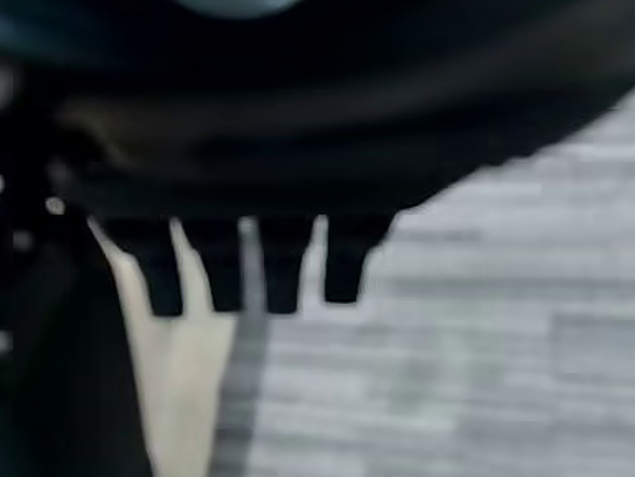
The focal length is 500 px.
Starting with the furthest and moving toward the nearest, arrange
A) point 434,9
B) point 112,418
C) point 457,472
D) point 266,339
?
point 266,339, point 457,472, point 112,418, point 434,9

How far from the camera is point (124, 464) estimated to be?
8.2cm

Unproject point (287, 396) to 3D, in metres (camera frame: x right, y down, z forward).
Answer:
(-0.039, 0.209, 0.634)

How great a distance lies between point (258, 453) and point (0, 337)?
1.975 ft

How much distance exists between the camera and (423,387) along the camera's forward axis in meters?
0.61

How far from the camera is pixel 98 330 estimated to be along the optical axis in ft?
0.25

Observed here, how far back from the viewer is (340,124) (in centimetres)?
5.5

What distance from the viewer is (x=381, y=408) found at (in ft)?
1.99

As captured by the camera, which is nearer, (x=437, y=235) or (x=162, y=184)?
(x=162, y=184)

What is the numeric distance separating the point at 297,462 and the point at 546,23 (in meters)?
0.61

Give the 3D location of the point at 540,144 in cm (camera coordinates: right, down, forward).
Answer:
(2.7, -1.1, 6.5)

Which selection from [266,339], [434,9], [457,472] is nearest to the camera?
[434,9]

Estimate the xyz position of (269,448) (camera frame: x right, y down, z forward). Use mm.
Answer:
(-60, 266, 599)

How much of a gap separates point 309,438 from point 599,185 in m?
0.52

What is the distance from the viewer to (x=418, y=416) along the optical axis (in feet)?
1.96

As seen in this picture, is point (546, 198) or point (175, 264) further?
point (546, 198)

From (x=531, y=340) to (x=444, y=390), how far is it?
12.3 centimetres

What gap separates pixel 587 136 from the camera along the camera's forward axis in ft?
2.53

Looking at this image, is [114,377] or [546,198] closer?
[114,377]

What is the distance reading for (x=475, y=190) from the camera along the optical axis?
0.76m

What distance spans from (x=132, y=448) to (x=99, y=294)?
3.1cm

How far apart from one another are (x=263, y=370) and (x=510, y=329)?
0.32 meters

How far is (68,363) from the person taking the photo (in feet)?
0.22
